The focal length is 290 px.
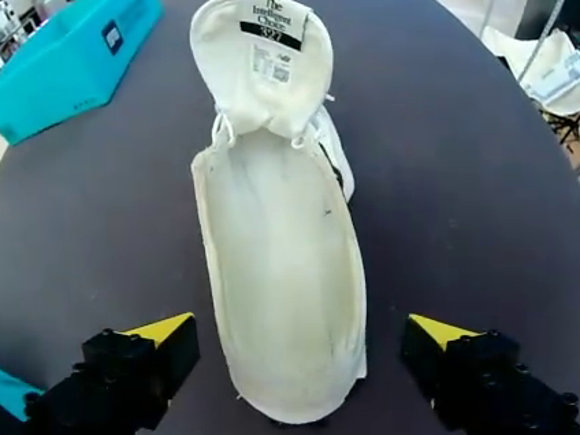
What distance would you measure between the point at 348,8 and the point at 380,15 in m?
0.06

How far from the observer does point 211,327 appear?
8.31 inches

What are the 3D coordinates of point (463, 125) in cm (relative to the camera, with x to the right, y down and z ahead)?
(19.9, -10.6, 27.9)

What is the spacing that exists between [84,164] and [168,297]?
0.764ft

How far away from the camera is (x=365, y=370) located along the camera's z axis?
0.599ft

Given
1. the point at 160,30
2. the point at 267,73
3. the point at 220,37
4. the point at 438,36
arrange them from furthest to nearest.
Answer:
the point at 160,30, the point at 438,36, the point at 267,73, the point at 220,37

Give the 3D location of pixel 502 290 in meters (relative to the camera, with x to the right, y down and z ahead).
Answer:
(0.183, 0.066, 0.196)

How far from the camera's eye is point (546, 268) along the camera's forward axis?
0.641 ft

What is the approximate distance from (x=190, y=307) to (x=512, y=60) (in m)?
1.53

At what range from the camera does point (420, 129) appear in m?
0.28

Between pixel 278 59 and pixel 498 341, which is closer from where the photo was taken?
pixel 498 341

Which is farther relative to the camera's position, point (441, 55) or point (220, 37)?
point (441, 55)

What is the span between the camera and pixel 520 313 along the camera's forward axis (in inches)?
7.23

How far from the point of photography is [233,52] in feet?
0.44

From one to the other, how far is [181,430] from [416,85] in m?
0.44

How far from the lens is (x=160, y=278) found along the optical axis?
23.2cm

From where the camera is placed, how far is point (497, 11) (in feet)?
3.94

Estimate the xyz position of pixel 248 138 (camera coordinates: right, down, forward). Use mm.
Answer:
(-25, -46, 164)

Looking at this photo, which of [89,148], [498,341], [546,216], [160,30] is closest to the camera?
[498,341]

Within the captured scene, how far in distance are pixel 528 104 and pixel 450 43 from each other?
16.6 cm

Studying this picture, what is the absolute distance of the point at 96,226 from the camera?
262mm

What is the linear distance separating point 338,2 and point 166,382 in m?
0.62

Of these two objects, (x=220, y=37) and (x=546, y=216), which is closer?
(x=220, y=37)
